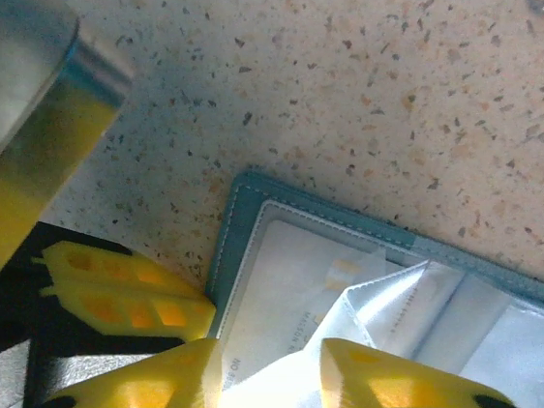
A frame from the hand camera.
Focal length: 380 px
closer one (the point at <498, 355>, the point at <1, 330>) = The point at <1, 330>
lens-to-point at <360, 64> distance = 10.7 centimetres
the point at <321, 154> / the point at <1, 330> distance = 9.2 centimetres
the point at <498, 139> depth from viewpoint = 10.4 centimetres
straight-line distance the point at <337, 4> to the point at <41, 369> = 11.3 centimetres
